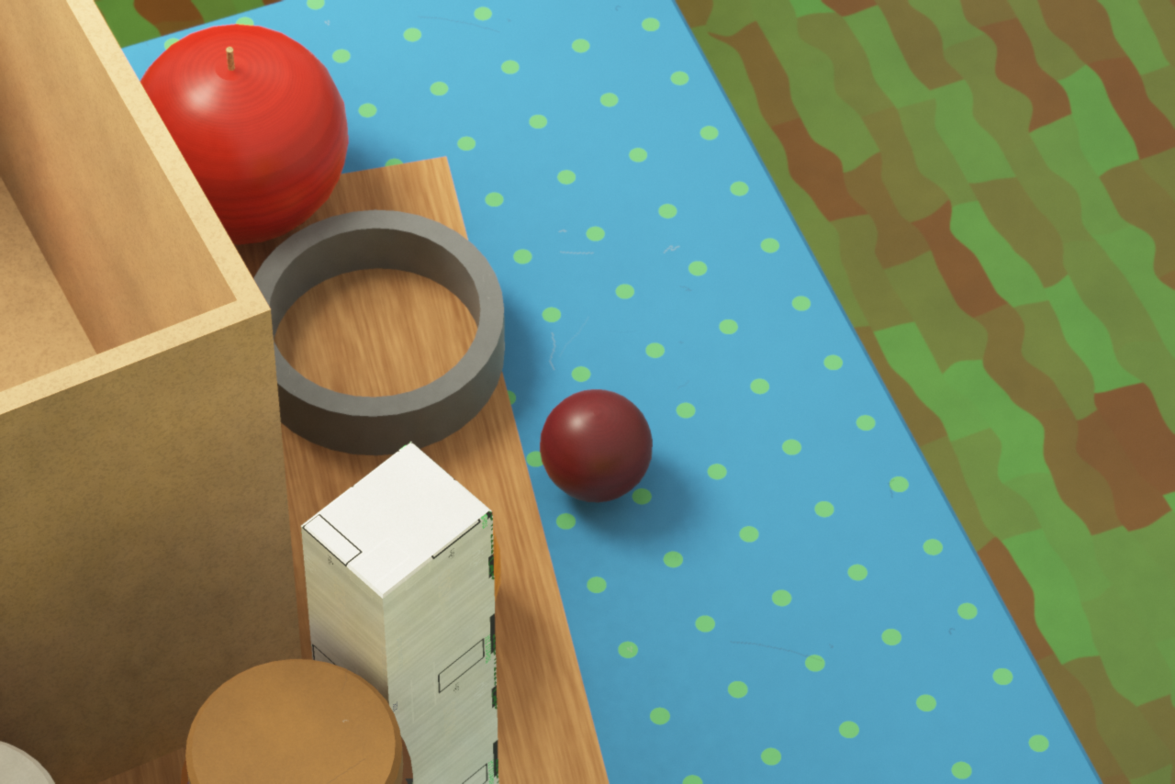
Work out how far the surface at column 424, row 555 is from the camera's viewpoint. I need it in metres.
1.30 meters
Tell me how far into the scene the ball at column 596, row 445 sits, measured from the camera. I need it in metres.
1.52 meters
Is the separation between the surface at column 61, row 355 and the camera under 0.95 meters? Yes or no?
No
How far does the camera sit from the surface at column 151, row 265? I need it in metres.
1.43 meters
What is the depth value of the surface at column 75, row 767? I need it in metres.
1.47 meters
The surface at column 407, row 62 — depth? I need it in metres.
1.67 meters
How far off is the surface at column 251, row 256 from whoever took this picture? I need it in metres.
1.62 meters
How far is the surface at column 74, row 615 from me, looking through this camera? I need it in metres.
1.40 meters
